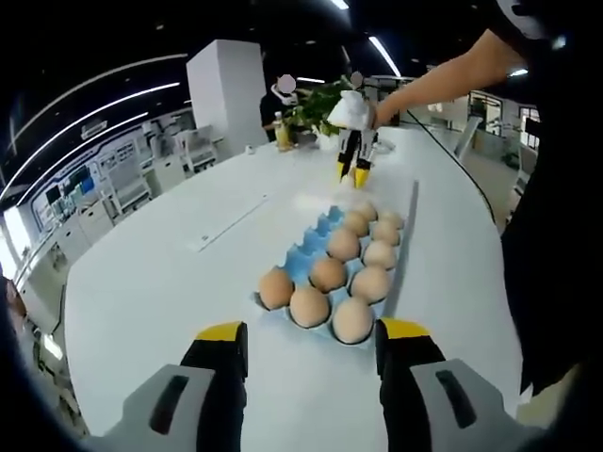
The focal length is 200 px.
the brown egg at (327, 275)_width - 42 millimeters.
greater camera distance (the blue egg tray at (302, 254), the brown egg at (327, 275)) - The blue egg tray.
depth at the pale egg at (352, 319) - 168 millimeters.
